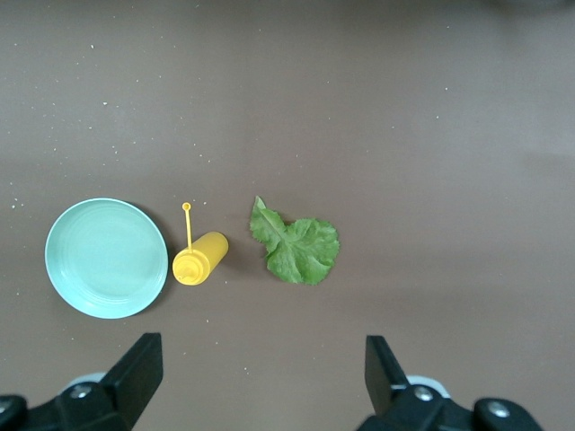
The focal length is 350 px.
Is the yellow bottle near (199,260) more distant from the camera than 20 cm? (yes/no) yes
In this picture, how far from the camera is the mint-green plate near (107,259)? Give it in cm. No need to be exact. It's 57 cm away.
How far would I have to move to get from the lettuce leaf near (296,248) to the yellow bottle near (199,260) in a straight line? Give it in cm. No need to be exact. 19 cm or so.
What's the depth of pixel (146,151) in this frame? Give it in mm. Estimated at 559 mm.
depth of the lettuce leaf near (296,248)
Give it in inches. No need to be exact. The lettuce leaf near (296,248) sits about 22 in away.
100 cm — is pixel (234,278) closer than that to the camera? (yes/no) yes
